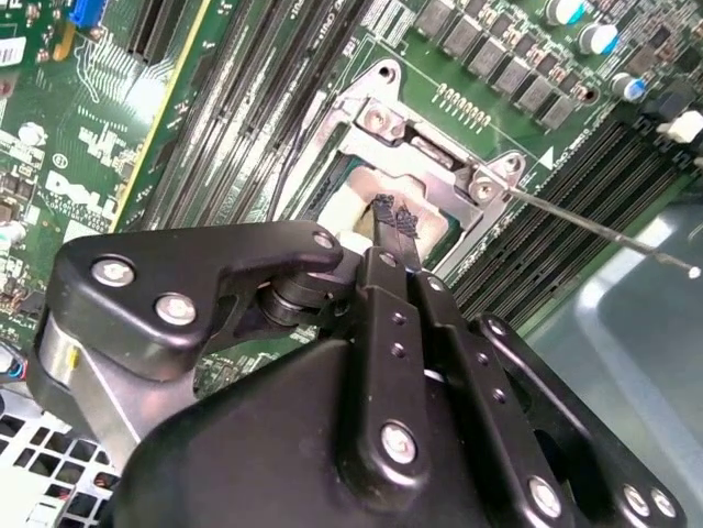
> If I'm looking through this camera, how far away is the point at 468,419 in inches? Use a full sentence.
Looking through the camera, the point at 468,419 is about 3.1 inches away.
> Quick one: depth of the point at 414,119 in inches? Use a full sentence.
The camera sees the point at 414,119 at a depth of 5.7 inches.
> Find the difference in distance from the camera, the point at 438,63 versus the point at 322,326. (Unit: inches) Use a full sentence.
The distance from the camera to the point at 438,63 exceeds that to the point at 322,326 by 1.0 inches.
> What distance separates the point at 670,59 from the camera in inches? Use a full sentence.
The distance between the lens and the point at 670,59 is 5.5 inches.
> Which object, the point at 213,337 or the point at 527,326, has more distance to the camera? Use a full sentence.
Of the point at 213,337 and the point at 527,326, the one farther from the camera is the point at 527,326.
